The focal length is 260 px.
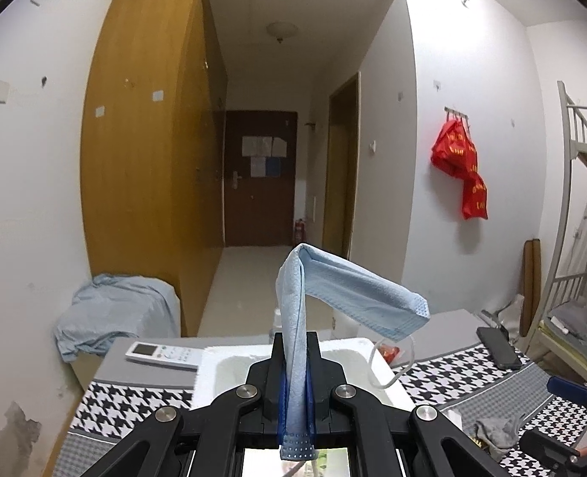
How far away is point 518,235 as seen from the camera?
61.27 inches

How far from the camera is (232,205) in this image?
3774 millimetres

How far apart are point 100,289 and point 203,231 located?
1.146 metres

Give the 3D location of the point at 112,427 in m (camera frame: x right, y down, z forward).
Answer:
(-0.274, 0.268, 0.242)

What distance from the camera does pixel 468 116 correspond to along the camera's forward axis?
126.1 cm

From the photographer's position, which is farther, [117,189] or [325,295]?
[117,189]

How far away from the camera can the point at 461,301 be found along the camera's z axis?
1.573 metres

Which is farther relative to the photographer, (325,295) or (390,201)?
(390,201)

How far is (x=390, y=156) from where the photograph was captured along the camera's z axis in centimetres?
155.6

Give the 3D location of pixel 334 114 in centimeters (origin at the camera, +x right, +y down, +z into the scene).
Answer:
(43.6, -135.9, 261.8)

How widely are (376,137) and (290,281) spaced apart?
188.1 centimetres

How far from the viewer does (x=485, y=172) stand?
1.366 m

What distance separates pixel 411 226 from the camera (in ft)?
4.474

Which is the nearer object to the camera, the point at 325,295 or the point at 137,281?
the point at 325,295

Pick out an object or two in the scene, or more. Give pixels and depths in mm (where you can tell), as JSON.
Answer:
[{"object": "light blue face mask", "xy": [348, 293], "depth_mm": 119}, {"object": "white remote", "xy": [163, 355], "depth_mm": 411}, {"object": "bunk bed", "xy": [582, 231]}, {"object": "open white foam box", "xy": [371, 359], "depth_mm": 228}]

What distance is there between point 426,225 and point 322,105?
2.266m

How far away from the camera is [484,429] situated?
0.803 feet

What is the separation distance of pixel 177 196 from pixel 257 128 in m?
2.626
